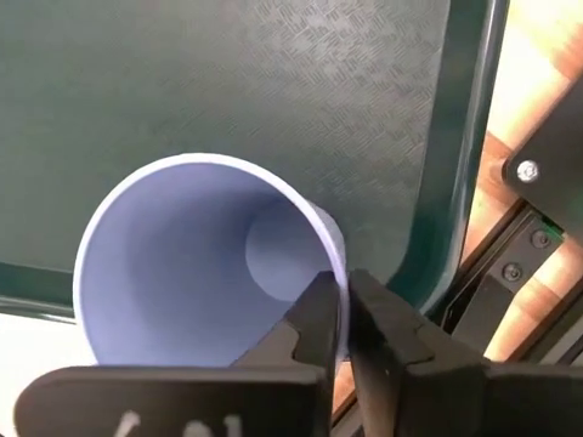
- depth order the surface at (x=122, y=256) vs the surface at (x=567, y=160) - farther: the surface at (x=567, y=160)
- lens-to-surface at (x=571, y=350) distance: 21 centimetres
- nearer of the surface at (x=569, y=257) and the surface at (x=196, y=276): the surface at (x=196, y=276)
